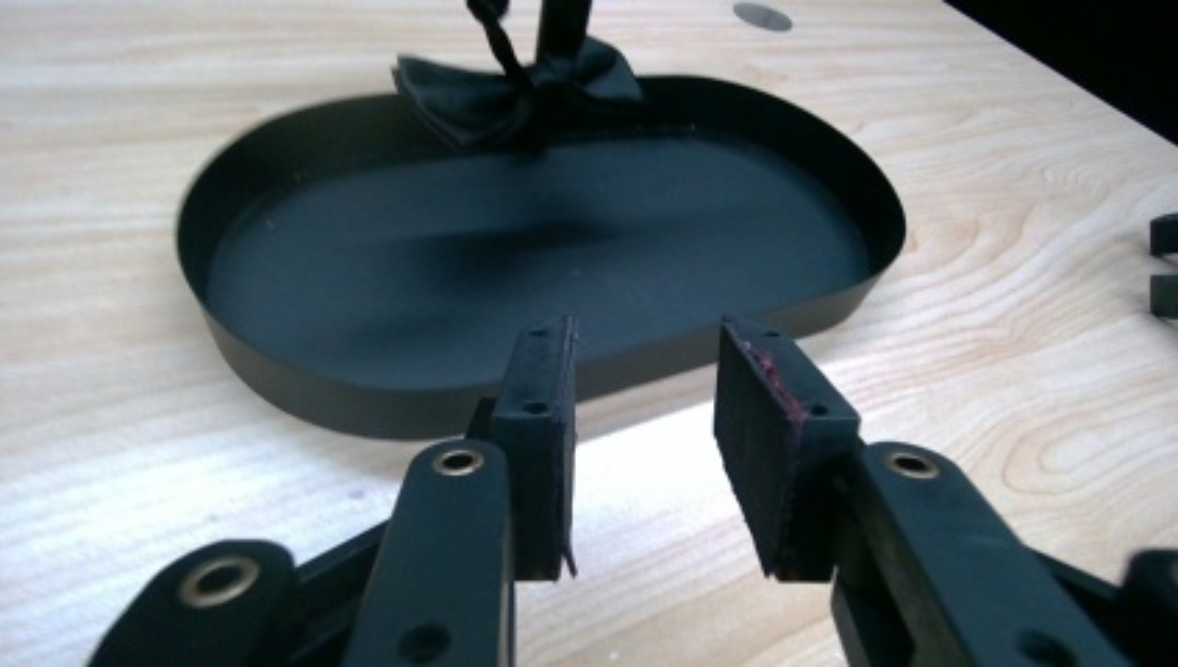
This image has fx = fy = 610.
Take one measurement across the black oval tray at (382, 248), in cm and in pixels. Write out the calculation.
Actual span ≈ 29.9 cm
Opposite edges: (205, 314), (860, 150)
Span in pixels = √((860 - 205)² + (314 - 150)²) = 675 px
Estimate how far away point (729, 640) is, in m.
0.171
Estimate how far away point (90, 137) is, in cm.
25.1
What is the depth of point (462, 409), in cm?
18.1
